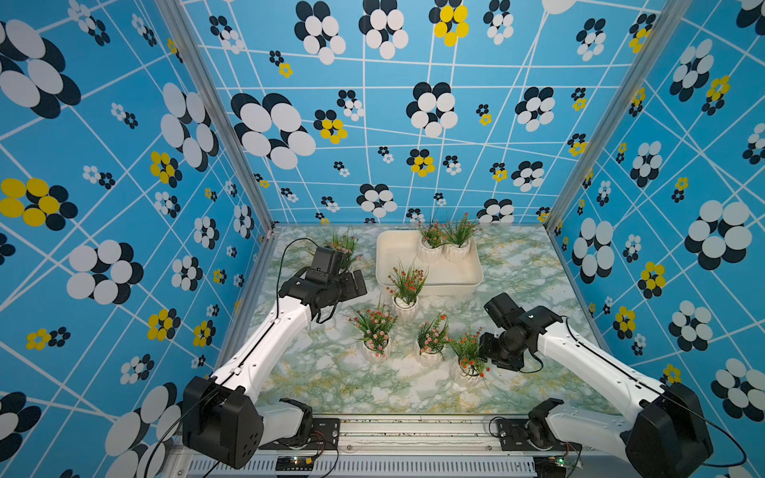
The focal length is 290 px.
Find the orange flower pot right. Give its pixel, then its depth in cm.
(467, 227), 103.1 cm
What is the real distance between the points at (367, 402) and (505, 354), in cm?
39.5
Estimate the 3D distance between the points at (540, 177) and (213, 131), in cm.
111.5
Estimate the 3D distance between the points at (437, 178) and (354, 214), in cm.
37.1
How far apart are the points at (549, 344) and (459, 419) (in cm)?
38.4
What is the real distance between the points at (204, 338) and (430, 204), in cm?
90.7
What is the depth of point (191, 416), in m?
0.406
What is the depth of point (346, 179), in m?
1.099
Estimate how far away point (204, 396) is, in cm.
43.0
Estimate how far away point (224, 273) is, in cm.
96.0
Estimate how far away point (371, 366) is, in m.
0.865
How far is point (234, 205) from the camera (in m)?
1.019
